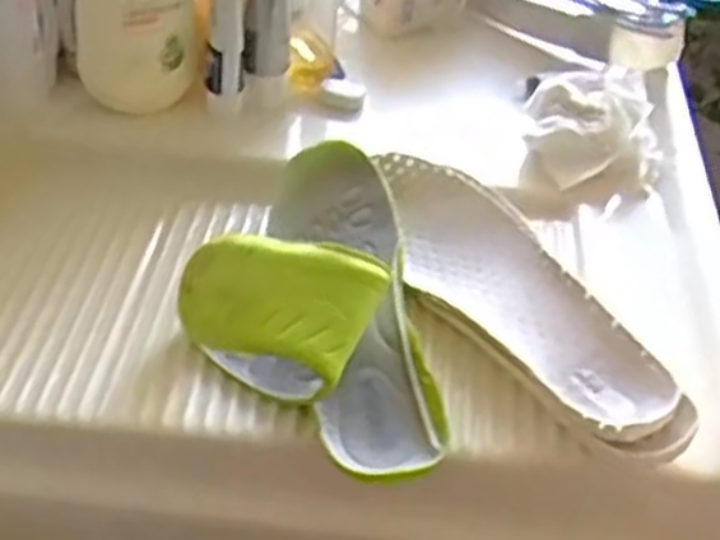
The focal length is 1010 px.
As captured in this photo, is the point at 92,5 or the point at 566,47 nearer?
the point at 92,5

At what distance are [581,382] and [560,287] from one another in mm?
63

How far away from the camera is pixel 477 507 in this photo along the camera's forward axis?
1.614 feet

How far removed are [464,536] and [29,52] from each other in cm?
39.5

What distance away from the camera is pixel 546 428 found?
1.600ft

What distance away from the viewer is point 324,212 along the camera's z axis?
599 mm

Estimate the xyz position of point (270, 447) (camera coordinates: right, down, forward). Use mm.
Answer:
(-43, 85, 485)

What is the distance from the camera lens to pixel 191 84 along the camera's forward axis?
2.192 feet

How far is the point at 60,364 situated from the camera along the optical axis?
1.720ft

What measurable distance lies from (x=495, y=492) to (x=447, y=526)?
0.101 ft

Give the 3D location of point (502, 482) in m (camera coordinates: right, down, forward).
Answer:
(0.068, 0.102, 0.485)

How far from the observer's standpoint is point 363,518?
50.2cm

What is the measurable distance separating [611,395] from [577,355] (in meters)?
0.029

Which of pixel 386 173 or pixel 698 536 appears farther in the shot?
pixel 386 173

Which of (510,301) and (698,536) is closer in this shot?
(698,536)

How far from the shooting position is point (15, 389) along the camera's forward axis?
0.512m

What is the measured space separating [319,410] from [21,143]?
0.305 meters

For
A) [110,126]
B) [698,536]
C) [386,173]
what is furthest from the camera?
[110,126]

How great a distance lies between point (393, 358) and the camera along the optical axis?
1.673ft

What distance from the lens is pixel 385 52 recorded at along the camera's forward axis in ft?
2.626

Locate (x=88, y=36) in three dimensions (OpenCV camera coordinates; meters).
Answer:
(-0.169, -0.146, 0.633)

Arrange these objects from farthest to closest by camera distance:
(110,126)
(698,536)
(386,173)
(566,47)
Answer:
(566,47) > (110,126) > (386,173) > (698,536)

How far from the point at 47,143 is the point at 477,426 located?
0.353 m
